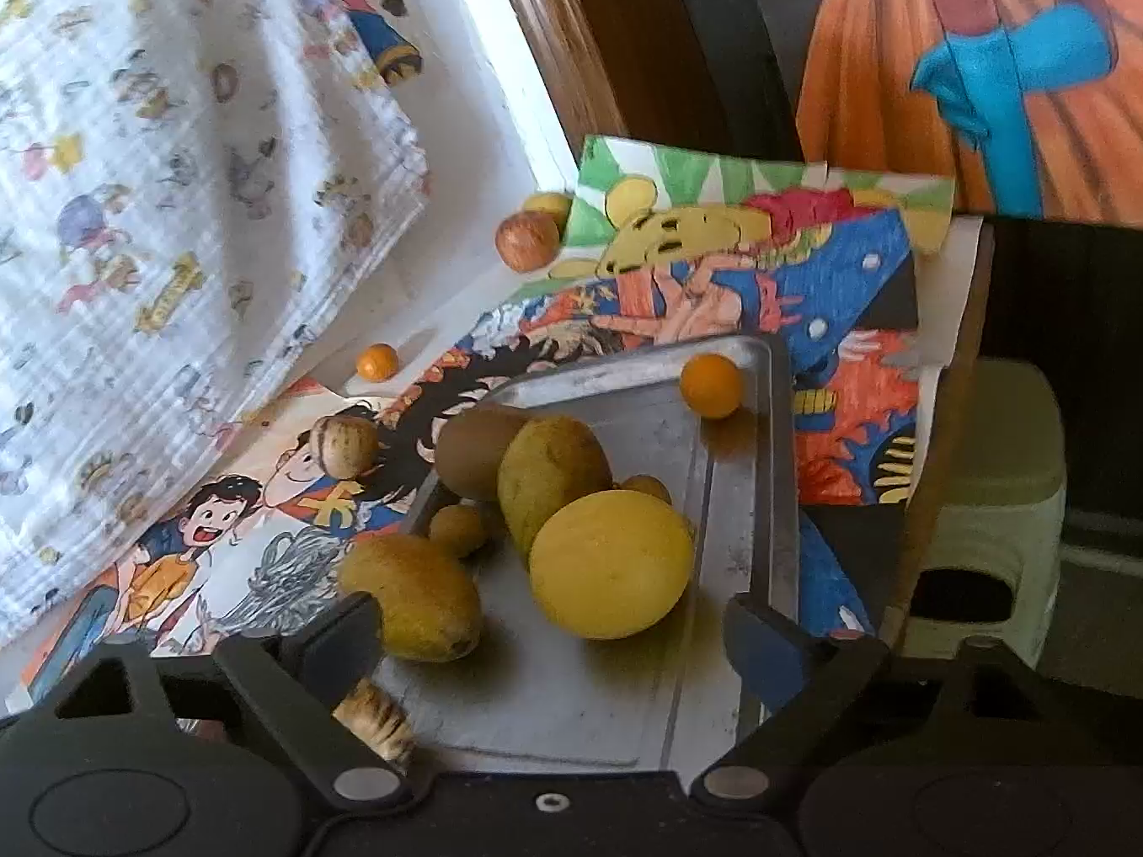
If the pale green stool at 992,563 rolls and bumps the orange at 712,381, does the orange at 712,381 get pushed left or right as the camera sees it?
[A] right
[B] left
[B]
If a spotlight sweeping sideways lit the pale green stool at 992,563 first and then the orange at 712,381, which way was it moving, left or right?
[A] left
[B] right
[A]
